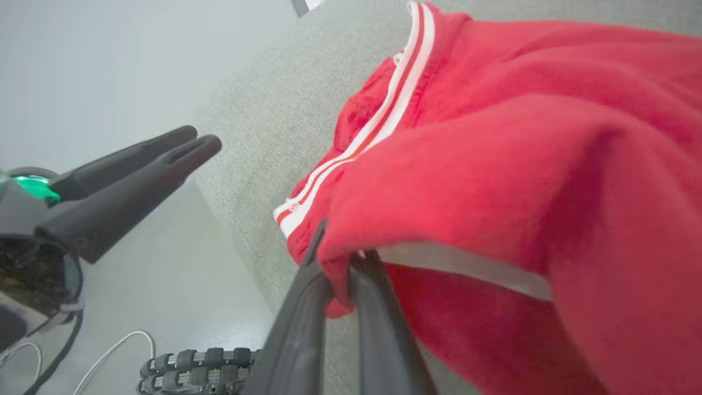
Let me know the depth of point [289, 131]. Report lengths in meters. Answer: About 0.23 metres from the camera.
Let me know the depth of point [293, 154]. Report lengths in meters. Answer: About 0.21 metres from the camera.
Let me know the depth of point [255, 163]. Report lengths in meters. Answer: About 0.24 metres from the camera.
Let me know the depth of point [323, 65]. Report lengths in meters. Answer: About 0.27 metres from the camera.
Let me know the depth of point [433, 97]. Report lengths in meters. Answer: About 0.14 metres from the camera.
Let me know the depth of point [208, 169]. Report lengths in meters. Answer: About 0.28 metres from the camera.
